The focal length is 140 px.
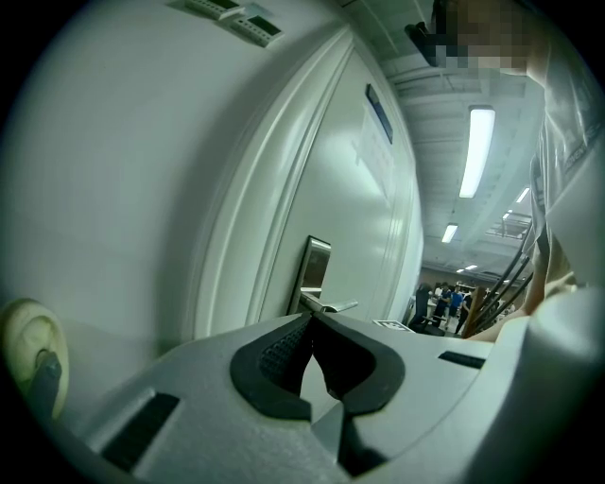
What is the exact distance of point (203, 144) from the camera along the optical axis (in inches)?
5.08

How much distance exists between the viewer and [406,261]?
1.227 meters

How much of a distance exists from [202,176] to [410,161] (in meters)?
1.318

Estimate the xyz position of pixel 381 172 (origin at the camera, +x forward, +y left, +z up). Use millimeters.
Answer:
(487, -296, 273)

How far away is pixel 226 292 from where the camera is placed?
0.526 feet

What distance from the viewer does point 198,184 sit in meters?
0.136

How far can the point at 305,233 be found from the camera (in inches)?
10.58

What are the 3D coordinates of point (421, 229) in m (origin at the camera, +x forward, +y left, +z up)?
(2.032, -1.959, 0.219)

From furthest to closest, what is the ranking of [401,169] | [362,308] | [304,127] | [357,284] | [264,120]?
1. [401,169]
2. [362,308]
3. [357,284]
4. [304,127]
5. [264,120]

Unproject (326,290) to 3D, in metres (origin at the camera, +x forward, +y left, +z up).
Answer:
(0.343, -0.052, -0.121)

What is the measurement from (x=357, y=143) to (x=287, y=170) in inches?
11.37

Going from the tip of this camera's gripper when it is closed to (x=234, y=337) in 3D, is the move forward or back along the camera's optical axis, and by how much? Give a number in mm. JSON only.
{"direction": "back", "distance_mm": 43}

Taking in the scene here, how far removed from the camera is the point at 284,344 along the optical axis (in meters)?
0.071

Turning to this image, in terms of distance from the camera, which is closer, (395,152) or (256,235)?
(256,235)

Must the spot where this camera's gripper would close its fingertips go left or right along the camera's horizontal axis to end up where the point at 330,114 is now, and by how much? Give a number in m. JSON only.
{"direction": "right", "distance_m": 0.050}

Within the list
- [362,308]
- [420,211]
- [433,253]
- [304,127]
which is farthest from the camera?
[433,253]

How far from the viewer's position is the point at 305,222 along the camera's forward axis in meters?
0.265

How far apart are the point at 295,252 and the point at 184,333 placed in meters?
0.214

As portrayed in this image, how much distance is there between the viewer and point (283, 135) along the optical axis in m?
0.178

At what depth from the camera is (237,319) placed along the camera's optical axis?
0.183m

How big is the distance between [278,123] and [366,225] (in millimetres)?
381

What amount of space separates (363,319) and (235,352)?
674 mm

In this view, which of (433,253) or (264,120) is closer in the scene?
(264,120)

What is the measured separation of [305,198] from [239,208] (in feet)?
0.441

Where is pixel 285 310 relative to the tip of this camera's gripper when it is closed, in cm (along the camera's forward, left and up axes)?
(15.1, 4.8, -8.0)

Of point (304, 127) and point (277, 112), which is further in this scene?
point (304, 127)

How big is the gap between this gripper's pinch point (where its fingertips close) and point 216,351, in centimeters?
7.7
